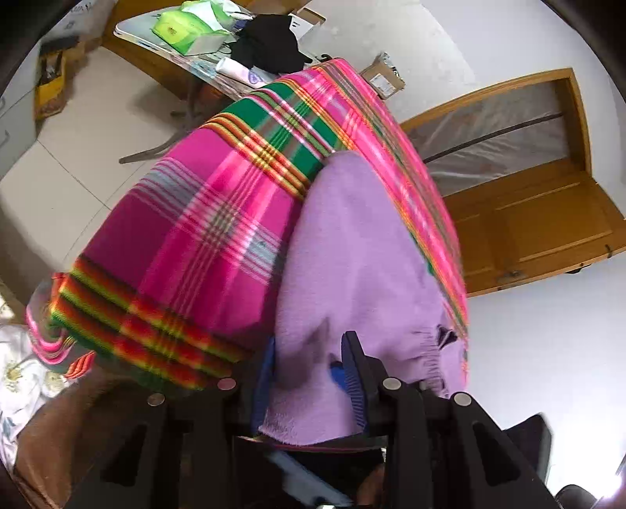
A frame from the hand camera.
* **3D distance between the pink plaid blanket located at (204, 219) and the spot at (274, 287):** 0.06 meters
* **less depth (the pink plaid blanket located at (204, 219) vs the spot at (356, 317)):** The pink plaid blanket located at (204, 219)
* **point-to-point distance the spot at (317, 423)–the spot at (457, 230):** 1.76 meters
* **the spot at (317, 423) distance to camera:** 0.12 meters
